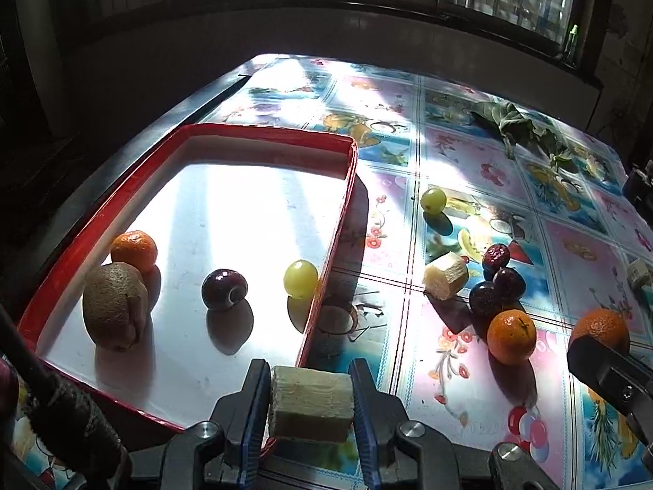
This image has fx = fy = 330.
**Which sideways nudge to the dark plum is the risky one with the green grape at (433, 200) nearby, left or right from the camera's view?**
right

**Which side of the kiwi would I tap, left or right as seen in the image, to move it farther from the banana chunk?**
right

**Which would a lidar pulse from the camera bounce back from sooner: the green grape at (433, 200) or the kiwi?**
the kiwi

**Which direction, left or right, should a viewer glance to move from the green grape at (433, 200) over to the kiwi in this picture?**
left

